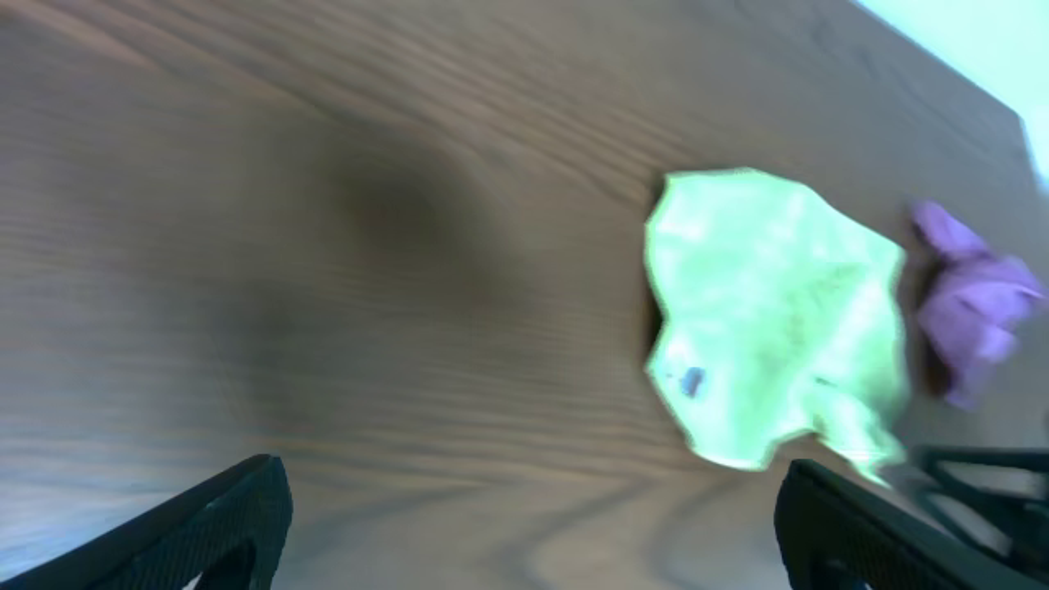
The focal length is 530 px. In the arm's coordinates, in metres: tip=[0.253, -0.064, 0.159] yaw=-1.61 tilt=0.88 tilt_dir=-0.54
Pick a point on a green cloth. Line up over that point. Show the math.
Green cloth: pixel (777, 363)
Going straight down, the gripper lands at: (329, 461)
Offset right in the image ≈ 0.303 m
Offset up in the image ≈ 0.069 m
Image right, in the arm's axes = (cos(yaw), sin(yaw)) = (cos(-1.61), sin(-1.61)) = (-0.039, -0.999)
Image up, in the arm's axes = (-sin(yaw), cos(yaw)) = (0.999, -0.039)
Move = offset right × image right + offset up × image up = 0.303 × (-0.039, -0.999) + 0.069 × (0.999, -0.039) = (0.057, -0.305) m
Target = tip + move = (0.253, -0.064) + (0.057, -0.305) = (0.310, -0.369) m
Distance to move = √(0.057² + (-0.305)²) = 0.310 m
Lined up before the move (within 0.02 m)? 0.310 ≥ 0.02, so no
